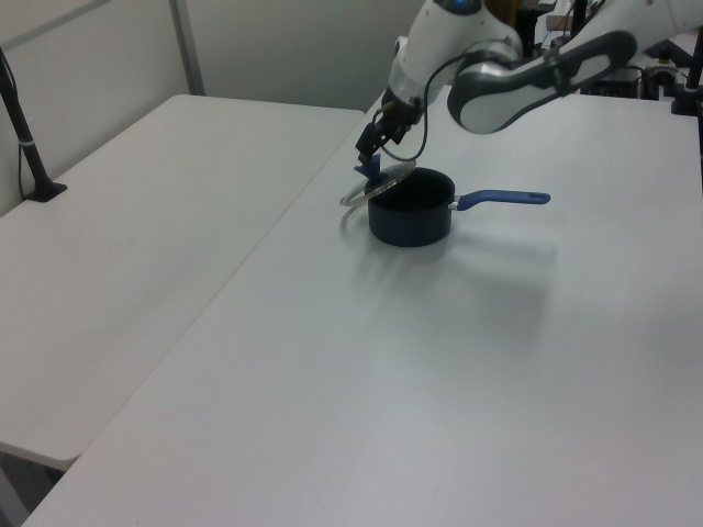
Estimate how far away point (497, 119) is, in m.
0.957
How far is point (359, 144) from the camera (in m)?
1.157
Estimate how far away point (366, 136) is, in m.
1.138
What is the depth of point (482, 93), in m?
0.937
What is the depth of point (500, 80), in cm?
93.0
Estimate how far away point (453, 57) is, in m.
0.996
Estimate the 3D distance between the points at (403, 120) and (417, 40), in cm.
15.8
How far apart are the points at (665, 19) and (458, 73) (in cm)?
27.8
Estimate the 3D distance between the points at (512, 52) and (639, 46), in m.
0.177
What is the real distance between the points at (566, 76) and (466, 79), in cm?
13.7
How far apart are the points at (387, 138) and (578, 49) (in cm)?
37.2
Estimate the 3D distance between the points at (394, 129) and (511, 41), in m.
0.249
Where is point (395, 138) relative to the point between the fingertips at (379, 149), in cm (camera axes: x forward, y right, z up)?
1.9, 3.2, 2.4
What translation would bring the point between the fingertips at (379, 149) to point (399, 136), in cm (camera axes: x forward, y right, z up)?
0.9, 3.7, 2.6
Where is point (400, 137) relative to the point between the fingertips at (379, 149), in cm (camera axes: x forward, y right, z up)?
0.9, 3.9, 2.4
